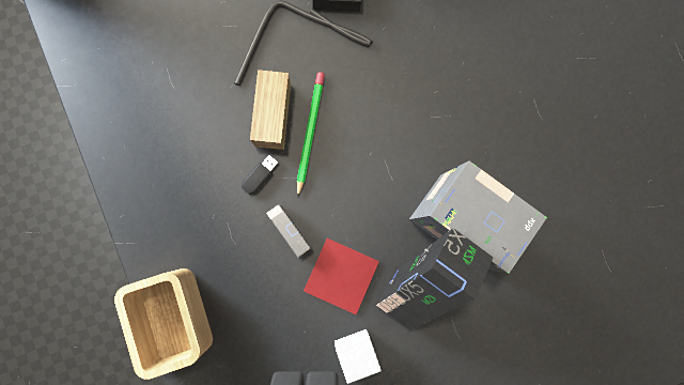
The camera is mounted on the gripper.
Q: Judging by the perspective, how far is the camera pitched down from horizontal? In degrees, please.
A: 84
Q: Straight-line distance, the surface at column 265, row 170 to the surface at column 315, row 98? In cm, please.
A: 9
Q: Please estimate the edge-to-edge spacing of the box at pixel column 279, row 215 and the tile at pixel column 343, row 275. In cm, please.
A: 1
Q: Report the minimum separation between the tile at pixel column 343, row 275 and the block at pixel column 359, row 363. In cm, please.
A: 2
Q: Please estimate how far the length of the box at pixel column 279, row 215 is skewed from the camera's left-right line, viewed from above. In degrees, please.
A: 54
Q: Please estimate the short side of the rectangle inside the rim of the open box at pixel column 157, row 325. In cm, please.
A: 5
